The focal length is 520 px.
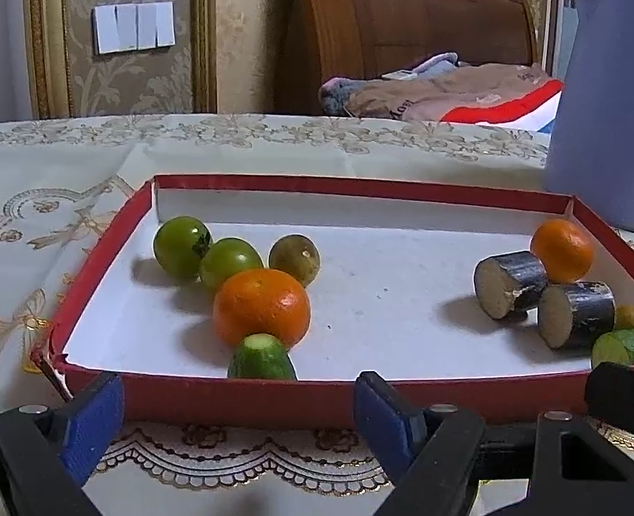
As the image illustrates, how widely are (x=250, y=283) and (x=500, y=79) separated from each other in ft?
5.280

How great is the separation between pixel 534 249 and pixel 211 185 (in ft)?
0.710

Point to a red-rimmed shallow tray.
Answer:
[479, 395]

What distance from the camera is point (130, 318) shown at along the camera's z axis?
0.840 feet

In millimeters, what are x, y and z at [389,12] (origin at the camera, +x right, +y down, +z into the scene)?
(226, -699, 1390)

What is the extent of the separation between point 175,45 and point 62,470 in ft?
3.388

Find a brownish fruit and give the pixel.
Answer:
[294, 257]

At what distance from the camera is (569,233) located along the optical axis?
0.311 metres

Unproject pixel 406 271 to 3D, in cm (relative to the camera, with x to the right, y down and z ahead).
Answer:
(5.5, 0.8, 32.0)

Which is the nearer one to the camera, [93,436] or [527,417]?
[93,436]

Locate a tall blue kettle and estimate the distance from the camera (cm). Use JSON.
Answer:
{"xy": [631, 98], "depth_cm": 38.8}

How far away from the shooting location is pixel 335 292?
0.963ft

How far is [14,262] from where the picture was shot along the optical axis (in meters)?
0.295

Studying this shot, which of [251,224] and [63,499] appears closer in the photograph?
[63,499]

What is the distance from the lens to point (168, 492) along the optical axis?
0.171 metres

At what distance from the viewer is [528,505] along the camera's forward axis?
0.066 m

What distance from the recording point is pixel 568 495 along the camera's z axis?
67mm

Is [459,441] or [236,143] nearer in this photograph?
[459,441]

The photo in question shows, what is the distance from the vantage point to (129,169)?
42.6cm

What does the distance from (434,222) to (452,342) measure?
12.5 centimetres

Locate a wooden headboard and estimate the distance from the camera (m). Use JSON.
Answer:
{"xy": [392, 27], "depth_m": 1.410}
